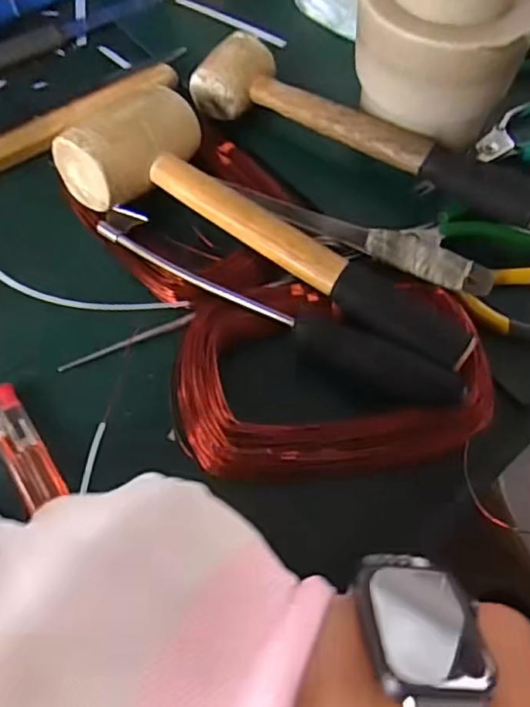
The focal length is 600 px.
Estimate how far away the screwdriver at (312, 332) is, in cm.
36.7
